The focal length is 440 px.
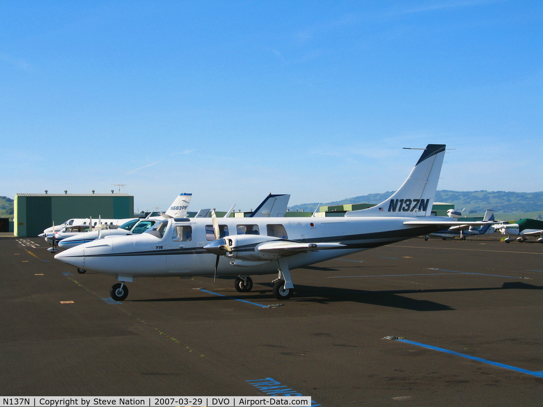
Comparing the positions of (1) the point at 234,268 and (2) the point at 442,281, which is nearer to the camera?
(1) the point at 234,268

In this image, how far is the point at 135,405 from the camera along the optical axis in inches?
208

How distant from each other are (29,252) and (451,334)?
3712 centimetres

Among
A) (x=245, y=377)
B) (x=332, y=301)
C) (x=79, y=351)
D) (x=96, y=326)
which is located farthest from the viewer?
(x=332, y=301)

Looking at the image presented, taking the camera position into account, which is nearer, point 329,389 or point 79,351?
point 329,389

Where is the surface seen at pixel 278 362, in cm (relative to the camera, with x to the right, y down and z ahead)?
(12, 257, 708)

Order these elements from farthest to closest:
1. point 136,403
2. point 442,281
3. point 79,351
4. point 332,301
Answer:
point 442,281 → point 332,301 → point 79,351 → point 136,403

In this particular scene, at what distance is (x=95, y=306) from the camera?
1216 centimetres

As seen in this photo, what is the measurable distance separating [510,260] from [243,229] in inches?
777

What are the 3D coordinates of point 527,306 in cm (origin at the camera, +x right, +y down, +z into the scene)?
(721, 290, 1240)

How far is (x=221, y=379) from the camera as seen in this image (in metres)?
6.16

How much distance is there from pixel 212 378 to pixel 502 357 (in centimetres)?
491

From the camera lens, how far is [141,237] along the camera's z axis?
1373cm

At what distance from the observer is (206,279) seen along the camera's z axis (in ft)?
62.1

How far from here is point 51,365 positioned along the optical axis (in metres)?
6.78

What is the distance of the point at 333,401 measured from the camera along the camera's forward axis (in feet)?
17.9

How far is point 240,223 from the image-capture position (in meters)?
15.1

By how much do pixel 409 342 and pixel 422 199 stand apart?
10.2 m

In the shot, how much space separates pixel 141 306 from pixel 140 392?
274 inches

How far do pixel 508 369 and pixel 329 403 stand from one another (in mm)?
3236

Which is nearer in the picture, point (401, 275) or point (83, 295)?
point (83, 295)

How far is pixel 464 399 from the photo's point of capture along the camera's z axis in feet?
18.2

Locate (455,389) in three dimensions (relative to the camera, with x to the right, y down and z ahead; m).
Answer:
(2.47, 2.51, 5.90)
